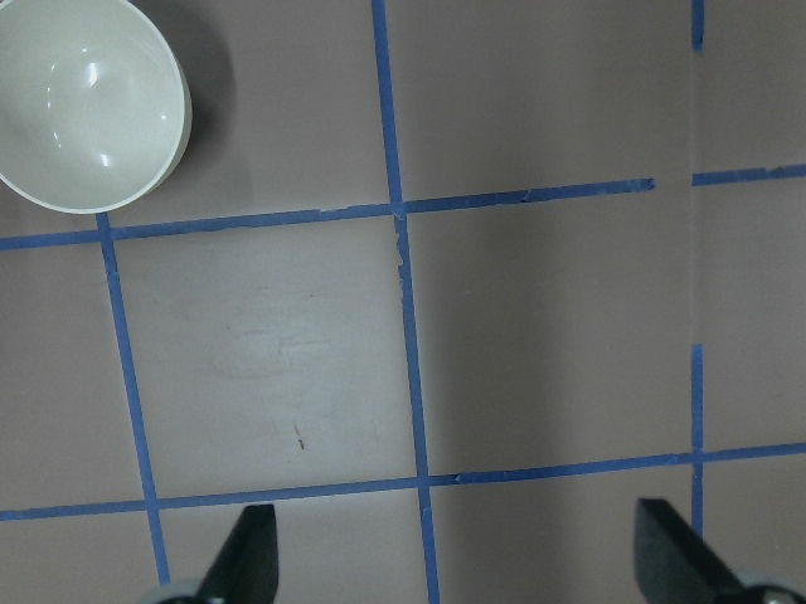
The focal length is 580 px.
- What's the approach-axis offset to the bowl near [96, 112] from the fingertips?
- 12.4 inches.
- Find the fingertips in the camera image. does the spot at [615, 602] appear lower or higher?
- Lower.
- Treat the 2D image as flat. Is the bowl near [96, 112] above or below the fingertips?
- Above.
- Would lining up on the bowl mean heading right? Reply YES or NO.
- NO.
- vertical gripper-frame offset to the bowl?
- 6.8 inches up.
